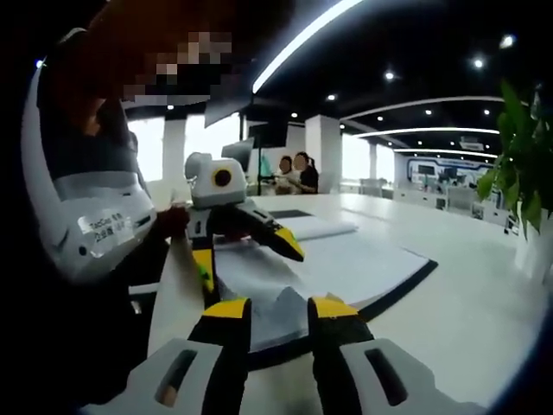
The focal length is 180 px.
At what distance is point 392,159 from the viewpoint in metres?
5.638

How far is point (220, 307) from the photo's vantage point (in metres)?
0.097

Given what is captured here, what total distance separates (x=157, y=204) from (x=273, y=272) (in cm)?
487.6

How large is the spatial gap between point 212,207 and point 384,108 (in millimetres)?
4799

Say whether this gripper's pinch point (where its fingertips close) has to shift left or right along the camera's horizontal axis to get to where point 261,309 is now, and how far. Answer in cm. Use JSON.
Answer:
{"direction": "left", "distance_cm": 2.9}

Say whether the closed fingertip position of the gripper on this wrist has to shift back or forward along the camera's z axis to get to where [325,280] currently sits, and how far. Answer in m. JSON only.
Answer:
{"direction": "forward", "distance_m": 0.076}

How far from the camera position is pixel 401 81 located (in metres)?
2.152

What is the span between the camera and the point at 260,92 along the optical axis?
345.1 cm

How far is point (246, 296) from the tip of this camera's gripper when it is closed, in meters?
0.070

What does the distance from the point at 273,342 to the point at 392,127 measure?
20.514 feet

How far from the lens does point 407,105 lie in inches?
114.44

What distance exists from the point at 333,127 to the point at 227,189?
508.9cm

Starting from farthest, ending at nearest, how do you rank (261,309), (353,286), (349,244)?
(349,244), (353,286), (261,309)

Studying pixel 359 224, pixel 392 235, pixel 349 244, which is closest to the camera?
pixel 349 244

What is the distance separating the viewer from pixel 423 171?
14.488ft

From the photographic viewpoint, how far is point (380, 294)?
0.164m

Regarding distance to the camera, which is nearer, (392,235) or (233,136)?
(392,235)

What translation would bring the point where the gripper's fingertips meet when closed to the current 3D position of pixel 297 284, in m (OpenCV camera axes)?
(0.008, 0.026, 0.068)

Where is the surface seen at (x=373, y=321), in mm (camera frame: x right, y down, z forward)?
(83, 96, 126)

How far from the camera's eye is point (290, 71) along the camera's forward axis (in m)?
2.659

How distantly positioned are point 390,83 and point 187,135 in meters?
4.817

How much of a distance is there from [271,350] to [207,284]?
0.094 metres

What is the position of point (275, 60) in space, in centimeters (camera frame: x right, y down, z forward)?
(-7.3, -216.4, 193.3)

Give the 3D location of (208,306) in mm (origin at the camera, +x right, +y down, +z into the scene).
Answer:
(-69, 91, 150)

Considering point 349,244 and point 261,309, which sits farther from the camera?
point 349,244

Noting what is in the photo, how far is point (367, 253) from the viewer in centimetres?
27.5

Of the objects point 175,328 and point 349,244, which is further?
point 349,244
